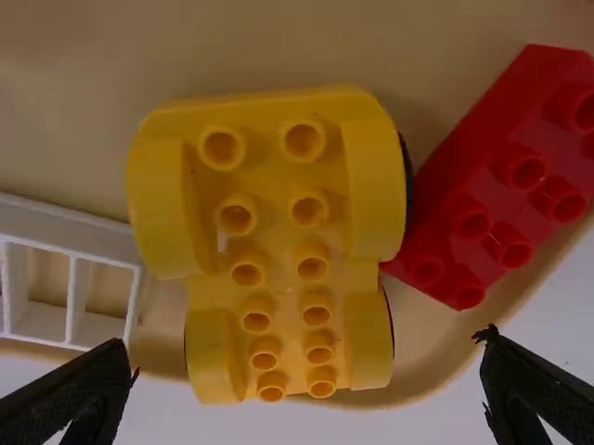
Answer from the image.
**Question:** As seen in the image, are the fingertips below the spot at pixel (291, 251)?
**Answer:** yes

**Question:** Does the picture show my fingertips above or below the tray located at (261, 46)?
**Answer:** below

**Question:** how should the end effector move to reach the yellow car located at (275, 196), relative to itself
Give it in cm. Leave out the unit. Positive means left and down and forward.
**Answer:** (0.7, -4.4, 0.3)

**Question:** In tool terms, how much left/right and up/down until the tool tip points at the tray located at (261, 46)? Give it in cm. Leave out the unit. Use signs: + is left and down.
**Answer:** (1.1, -7.3)

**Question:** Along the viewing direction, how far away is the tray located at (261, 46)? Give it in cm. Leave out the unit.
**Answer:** 8.4

